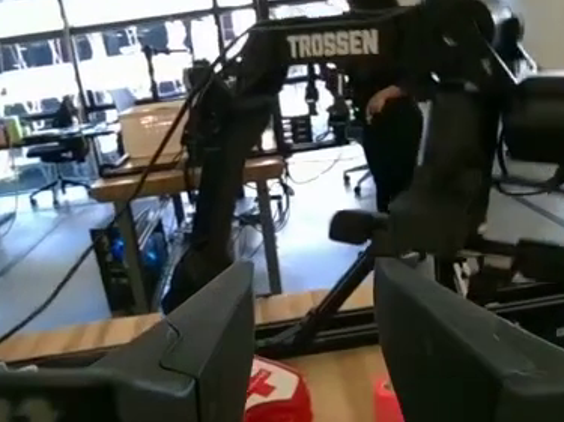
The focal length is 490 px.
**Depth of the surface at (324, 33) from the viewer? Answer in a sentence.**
The depth is 435 millimeters.

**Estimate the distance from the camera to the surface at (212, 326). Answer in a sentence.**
I'd say 73 millimeters.

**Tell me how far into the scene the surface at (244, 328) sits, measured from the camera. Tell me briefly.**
Roughly 88 millimeters.

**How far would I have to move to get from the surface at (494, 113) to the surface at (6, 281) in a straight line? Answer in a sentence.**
I get 3600 millimeters.

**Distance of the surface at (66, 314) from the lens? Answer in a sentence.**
It's roughly 2740 millimeters from the lens.

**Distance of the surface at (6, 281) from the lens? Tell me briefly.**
About 3283 millimeters from the camera.

